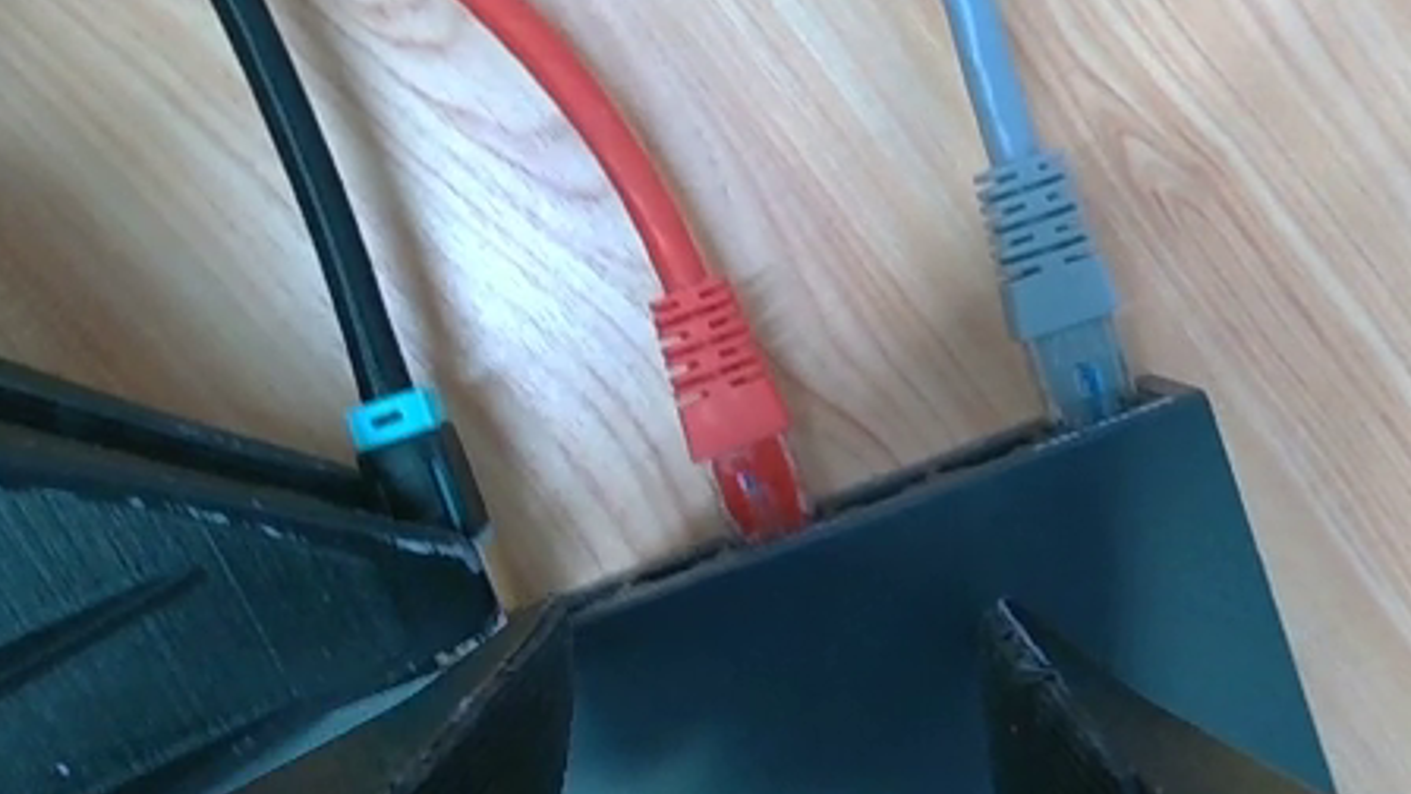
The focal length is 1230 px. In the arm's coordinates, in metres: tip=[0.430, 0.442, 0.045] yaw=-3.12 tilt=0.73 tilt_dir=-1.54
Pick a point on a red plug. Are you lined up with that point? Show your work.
Red plug: pixel (725, 398)
Spot straight below the gripper: (777, 625)
Offset right in the picture ~ -0.006 m
Offset up in the picture ~ 0.027 m
Picture right, in the arm's axes = (cos(yaw), sin(yaw)) = (cos(-3.12), sin(-3.12)) = (-1.000, -0.022)
Picture up, in the arm's axes = (-sin(yaw), cos(yaw)) = (0.022, -1.000)
Move = offset right * picture right + offset up * picture up = -0.006 * (-1.000, -0.022) + 0.027 * (0.022, -1.000) = (0.007, -0.027) m
Target = tip + move = (0.430, 0.442) + (0.007, -0.027) = (0.437, 0.415) m
Length of the move = sqrt(0.007**2 + (-0.027)**2) = 0.028 m
Lined up (within 0.02 m)? 0.028 >= 0.02, so no
